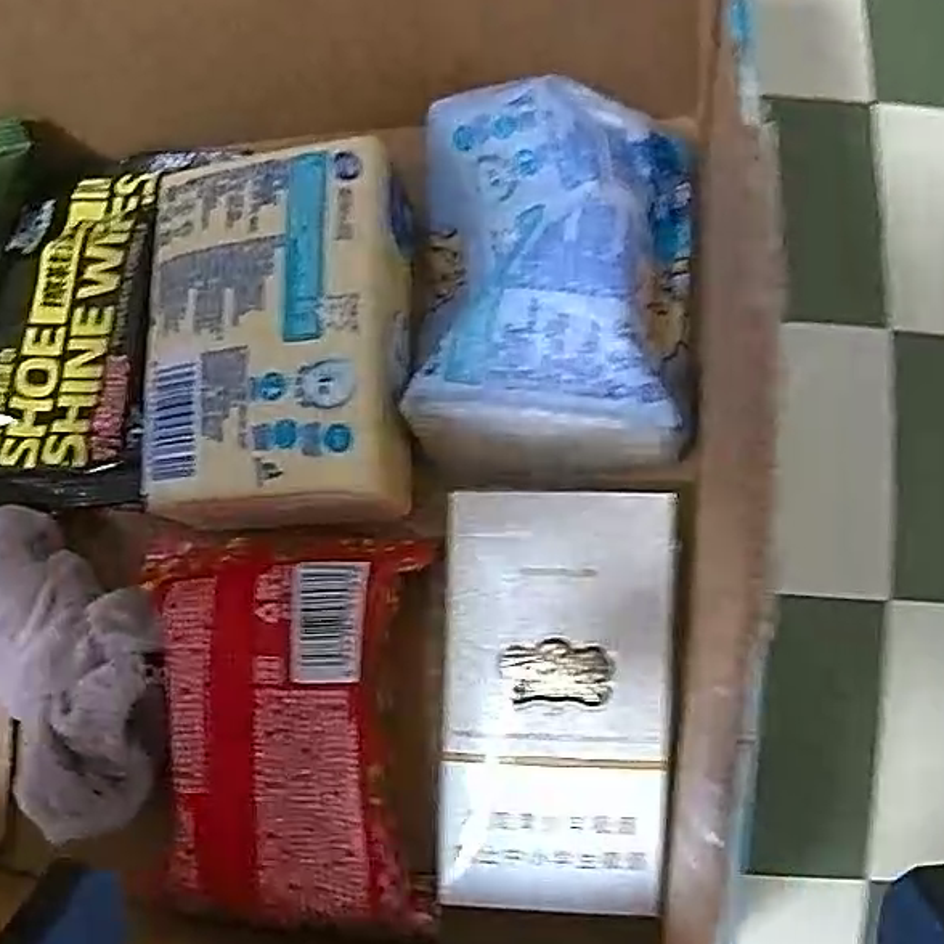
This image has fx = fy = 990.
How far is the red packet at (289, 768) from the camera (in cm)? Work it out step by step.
Physical size ≈ 8.9 cm
Edges: (289, 557), (289, 930)
Size in the image = 930 - 557 = 373 px
Depth = focal length × physical size / size in the image = 990 × 8.9 / 373 = 23.6 cm
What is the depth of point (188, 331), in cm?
22.3
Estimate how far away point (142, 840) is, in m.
0.260
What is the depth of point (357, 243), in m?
0.218
